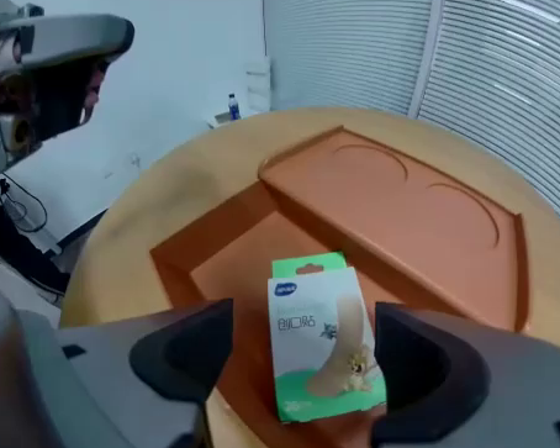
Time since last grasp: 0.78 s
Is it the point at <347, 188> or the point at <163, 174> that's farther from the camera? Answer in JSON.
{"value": "point at <163, 174>"}
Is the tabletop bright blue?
No, it's light tan.
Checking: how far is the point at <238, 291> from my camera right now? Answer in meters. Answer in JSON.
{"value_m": 0.167}
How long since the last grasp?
0.78 s
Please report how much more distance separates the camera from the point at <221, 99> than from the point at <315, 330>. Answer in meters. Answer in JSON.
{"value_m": 1.264}
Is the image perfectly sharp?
No, it's somewhat blurry.
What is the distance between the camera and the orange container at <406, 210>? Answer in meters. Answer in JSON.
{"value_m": 0.131}
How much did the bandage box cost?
I can't tell its price from the photo.
